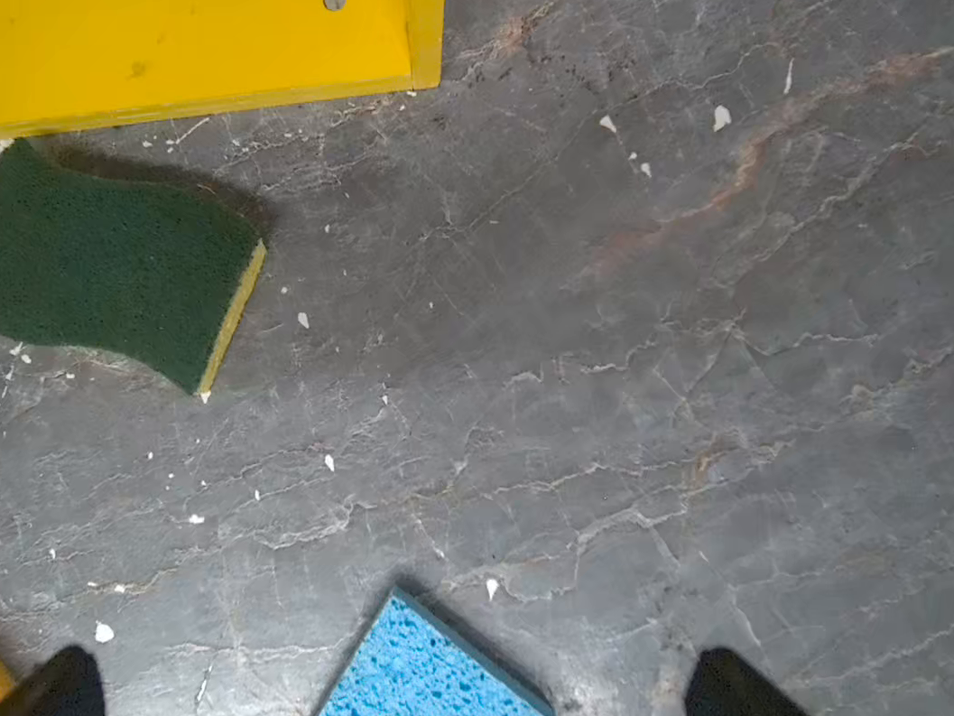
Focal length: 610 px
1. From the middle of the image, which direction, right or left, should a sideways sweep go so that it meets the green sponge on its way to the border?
left
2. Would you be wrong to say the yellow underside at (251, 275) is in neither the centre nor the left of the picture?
yes
